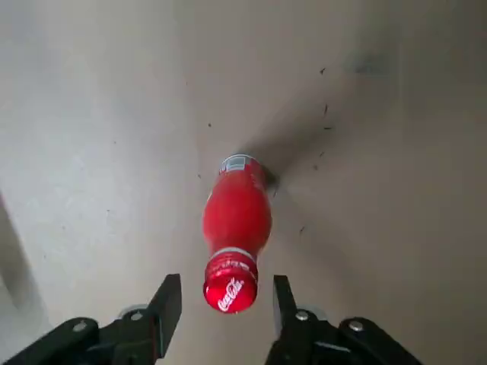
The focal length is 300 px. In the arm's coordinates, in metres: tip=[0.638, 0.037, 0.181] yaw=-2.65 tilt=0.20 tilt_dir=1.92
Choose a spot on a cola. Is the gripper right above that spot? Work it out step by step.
Cola: at (237, 220)
Going straight down, the gripper lands at: (228, 286)
Error right in the image ≈ 0.003 m
Error up in the image ≈ 0.020 m
Image right, in the arm's axes = (cos(yaw), sin(yaw)) = (cos(-2.65), sin(-2.65)) = (-0.882, -0.472)
Image up, in the arm's axes = (-sin(yaw), cos(yaw)) = (0.472, -0.882)
Move = error right * image right + error up * image up = 0.003 * (-0.882, -0.472) + 0.020 * (0.472, -0.882) = (0.007, -0.019) m
New position = tip + move = (0.638, 0.037) + (0.007, -0.019) = (0.645, 0.018) m
Length of the move = sqrt(0.007^2 + (-0.019)^2) = 0.02025 m
Lined up (within 0.02 m)? 0.02025 >= 0.02, so no
